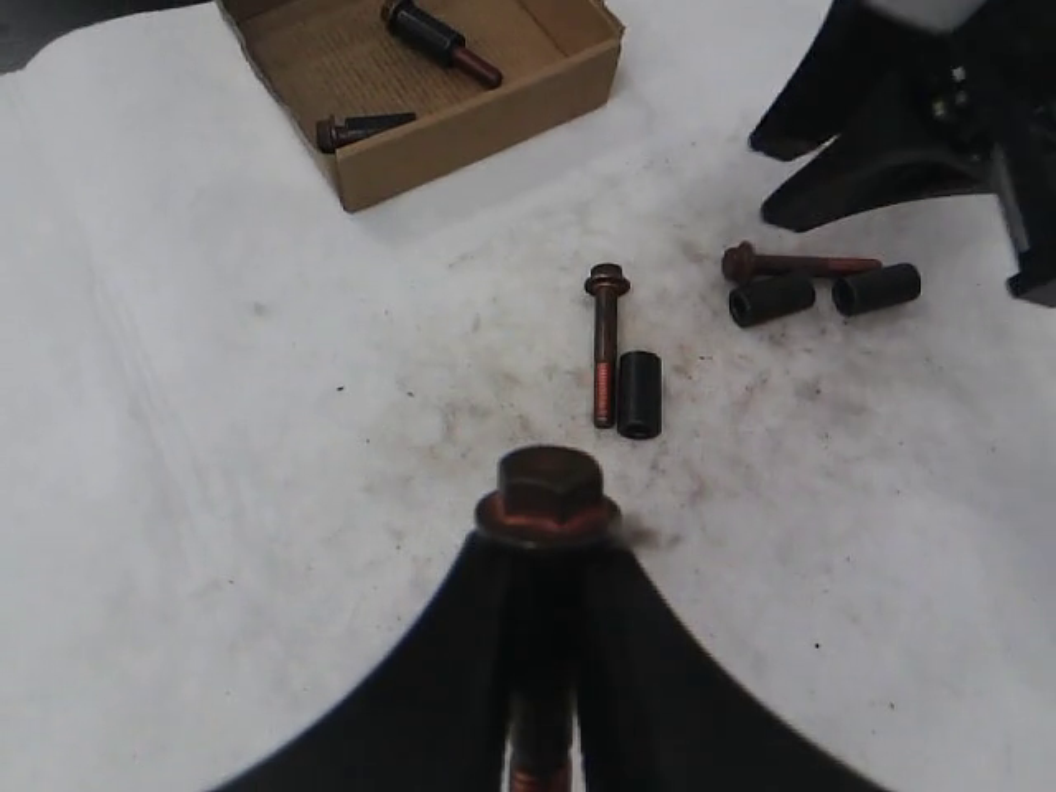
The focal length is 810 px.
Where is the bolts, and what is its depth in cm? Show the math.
Position in the image: (606, 339)
Opposite edges: (607, 264), (607, 428)
Apparent size = 428 − 264 = 164 px
Real size ≈ 7.4 cm
Distance from the camera = focal length × real size / apparent size = 810 × 7.4 / 164 = 36.5 cm
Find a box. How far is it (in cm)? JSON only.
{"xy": [480, 124], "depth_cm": 38.2}
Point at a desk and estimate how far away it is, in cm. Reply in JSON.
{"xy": [249, 497], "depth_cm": 31.8}
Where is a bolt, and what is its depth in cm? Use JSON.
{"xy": [545, 497], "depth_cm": 11.0}
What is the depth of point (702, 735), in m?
0.069
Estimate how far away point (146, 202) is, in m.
0.380
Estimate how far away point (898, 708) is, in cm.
29.5
